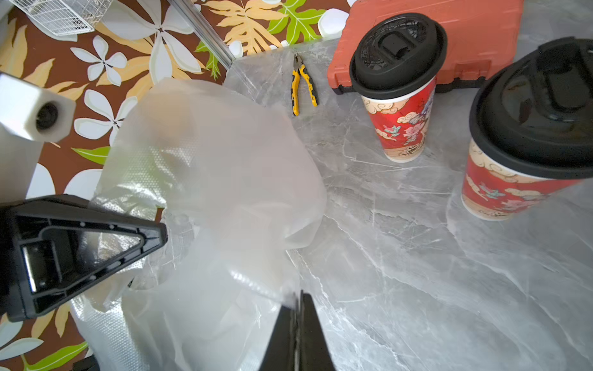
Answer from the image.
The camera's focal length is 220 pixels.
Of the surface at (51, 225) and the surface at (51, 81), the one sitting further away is the surface at (51, 81).
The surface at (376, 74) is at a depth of 206 mm.
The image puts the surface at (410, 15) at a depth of 212 mm.
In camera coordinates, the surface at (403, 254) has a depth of 305 mm.
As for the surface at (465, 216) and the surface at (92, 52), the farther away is the surface at (92, 52).
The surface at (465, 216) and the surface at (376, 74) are 215 mm apart.
